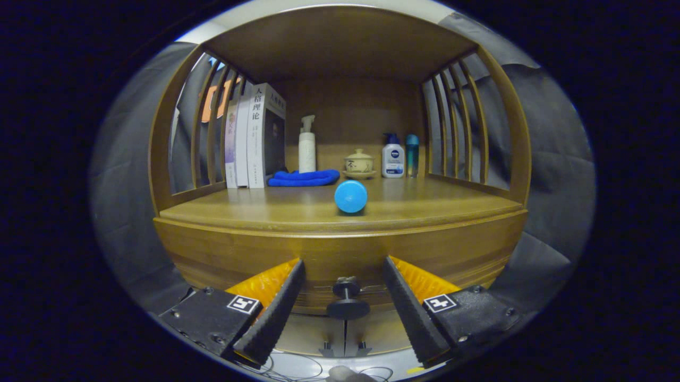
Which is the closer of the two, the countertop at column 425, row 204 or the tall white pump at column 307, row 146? the countertop
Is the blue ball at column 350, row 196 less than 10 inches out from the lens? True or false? true
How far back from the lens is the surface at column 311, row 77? 16.2 inches
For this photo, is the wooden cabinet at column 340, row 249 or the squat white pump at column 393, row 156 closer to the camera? the wooden cabinet
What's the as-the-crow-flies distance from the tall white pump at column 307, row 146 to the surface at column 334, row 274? 14.4 inches
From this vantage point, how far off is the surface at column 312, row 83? 16.7 inches
